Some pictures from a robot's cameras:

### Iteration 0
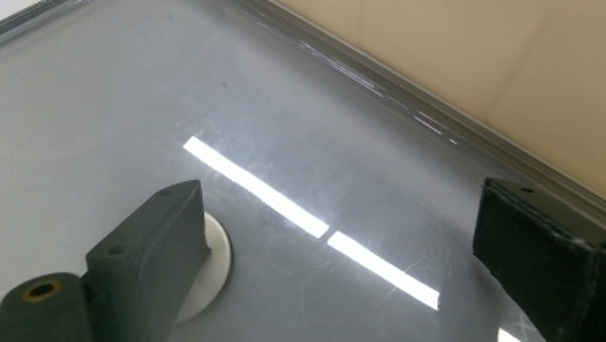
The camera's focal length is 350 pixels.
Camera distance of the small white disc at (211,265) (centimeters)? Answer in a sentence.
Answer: From the viewpoint of this photo, the small white disc at (211,265) is 10.4 cm away.
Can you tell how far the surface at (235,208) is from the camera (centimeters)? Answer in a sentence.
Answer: The surface at (235,208) appears at a camera distance of 11.7 cm.

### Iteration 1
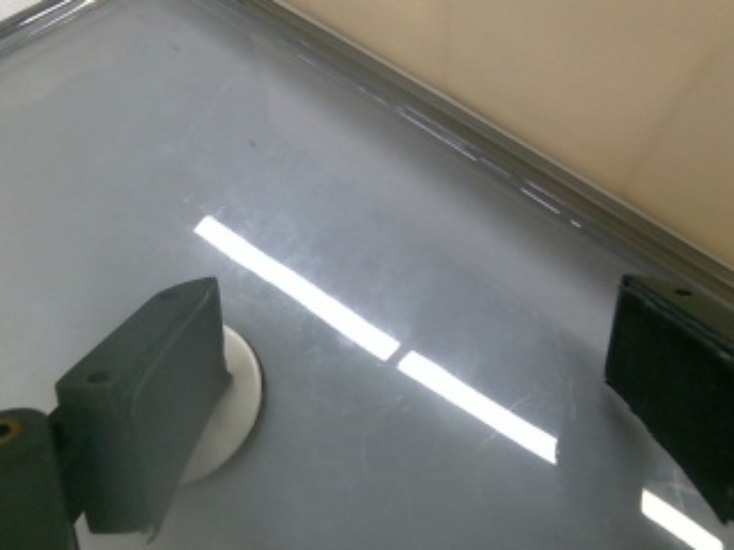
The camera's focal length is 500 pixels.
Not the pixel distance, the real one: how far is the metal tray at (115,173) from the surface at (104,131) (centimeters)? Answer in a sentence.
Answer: The distance from the metal tray at (115,173) to the surface at (104,131) is 1.8 cm.

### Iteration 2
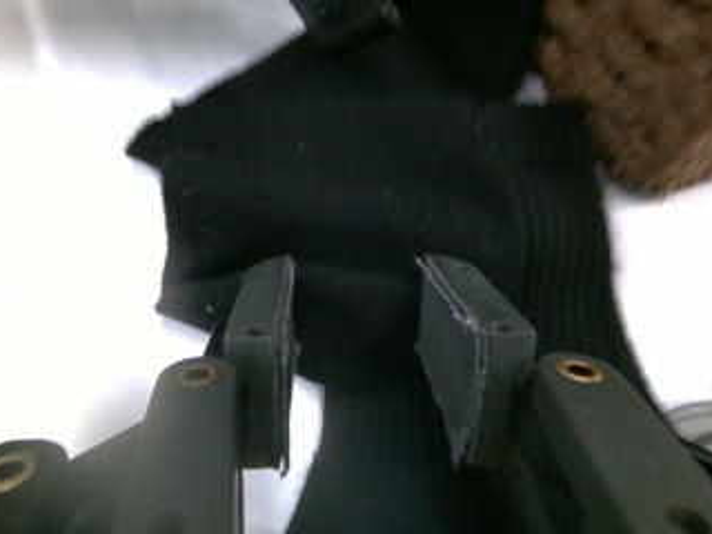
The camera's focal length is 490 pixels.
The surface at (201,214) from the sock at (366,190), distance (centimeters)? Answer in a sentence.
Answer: The surface at (201,214) and the sock at (366,190) are 3.8 cm apart.
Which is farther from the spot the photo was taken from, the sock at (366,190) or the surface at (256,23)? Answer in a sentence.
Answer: In this photo, of the sock at (366,190) and the surface at (256,23), the more distant one is the surface at (256,23).
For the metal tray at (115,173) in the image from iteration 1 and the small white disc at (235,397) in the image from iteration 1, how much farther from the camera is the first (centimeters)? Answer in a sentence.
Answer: From the viewpoint, the metal tray at (115,173) in the image from iteration 1 is farther than the small white disc at (235,397) in the image from iteration 1 by approximately 3.6 cm.
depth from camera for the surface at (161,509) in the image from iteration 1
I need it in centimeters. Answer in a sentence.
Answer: The distance from the camera to the surface at (161,509) in the image from iteration 1 is 6.6 cm.
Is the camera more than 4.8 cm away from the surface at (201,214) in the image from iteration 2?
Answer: yes
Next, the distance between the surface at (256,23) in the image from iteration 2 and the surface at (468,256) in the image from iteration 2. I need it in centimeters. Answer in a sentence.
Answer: The surface at (468,256) in the image from iteration 2 lies at a distance from the surface at (256,23) in the image from iteration 2 of about 12.5 cm.
